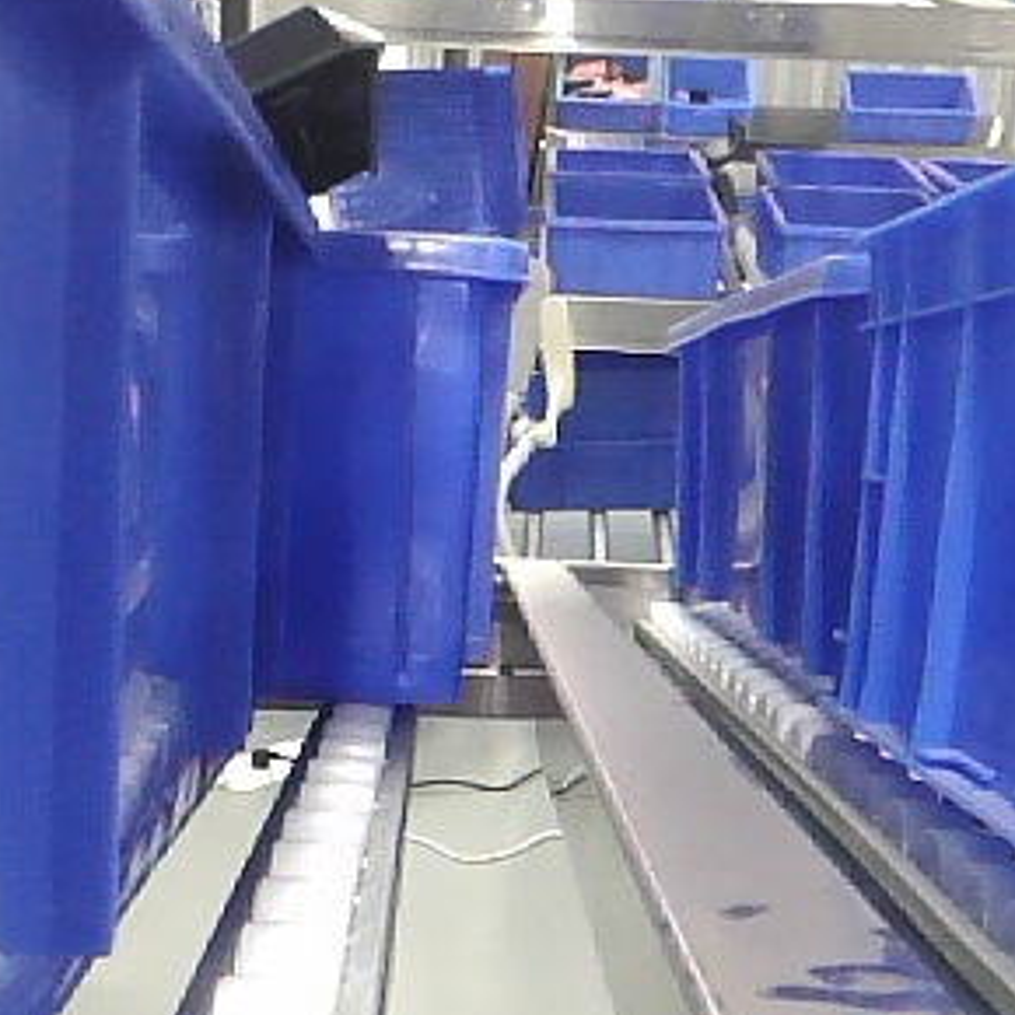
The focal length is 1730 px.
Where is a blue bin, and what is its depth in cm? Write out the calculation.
Pixel: (390, 341)
Edge pixels: (375, 700), (403, 236)
Size in pixels = sqrt((403 - 375)^2 + (700 - 236)^2) = 465 px
Real size ≈ 17.2 cm
Distance from the camera = focal length * real size / size in pixels = 1730 * 17.2 / 465 = 64.0 cm
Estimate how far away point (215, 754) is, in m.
0.498
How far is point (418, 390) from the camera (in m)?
0.634
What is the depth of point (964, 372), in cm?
47.3
